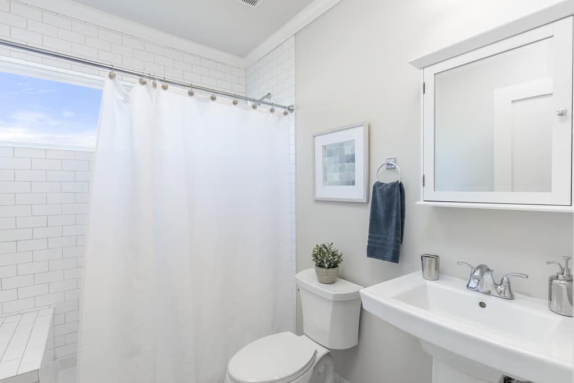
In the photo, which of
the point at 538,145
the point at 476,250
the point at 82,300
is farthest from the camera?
the point at 82,300

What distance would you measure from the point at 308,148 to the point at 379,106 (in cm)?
67

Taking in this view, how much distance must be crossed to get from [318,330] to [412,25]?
1.80 m

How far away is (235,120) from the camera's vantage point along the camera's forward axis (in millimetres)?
1981

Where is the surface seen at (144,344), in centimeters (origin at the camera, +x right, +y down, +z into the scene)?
(-84, 90, 160)

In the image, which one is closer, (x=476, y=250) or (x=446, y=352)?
(x=446, y=352)

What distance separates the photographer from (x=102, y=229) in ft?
4.95

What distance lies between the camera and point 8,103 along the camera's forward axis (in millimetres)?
1887

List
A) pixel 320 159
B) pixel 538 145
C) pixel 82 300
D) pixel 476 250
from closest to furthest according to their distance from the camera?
pixel 538 145, pixel 476 250, pixel 82 300, pixel 320 159

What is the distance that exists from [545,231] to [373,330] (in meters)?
1.02

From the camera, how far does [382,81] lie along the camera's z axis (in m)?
1.58

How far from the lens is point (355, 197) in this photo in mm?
1712

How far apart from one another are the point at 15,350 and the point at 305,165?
2018 mm

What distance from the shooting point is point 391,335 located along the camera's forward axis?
1527mm

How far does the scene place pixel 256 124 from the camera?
81.8 inches

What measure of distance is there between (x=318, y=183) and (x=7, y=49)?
2.28 meters

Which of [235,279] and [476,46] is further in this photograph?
[235,279]

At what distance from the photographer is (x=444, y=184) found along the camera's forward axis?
48.4 inches

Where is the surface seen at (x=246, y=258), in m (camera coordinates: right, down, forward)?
(-0.31, 0.50, 2.04)

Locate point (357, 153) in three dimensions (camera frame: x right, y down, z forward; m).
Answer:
(0.44, -0.23, 1.70)

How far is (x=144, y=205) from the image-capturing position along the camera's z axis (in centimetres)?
159

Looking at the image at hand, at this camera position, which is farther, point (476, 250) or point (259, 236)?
point (259, 236)

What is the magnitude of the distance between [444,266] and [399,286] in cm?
28
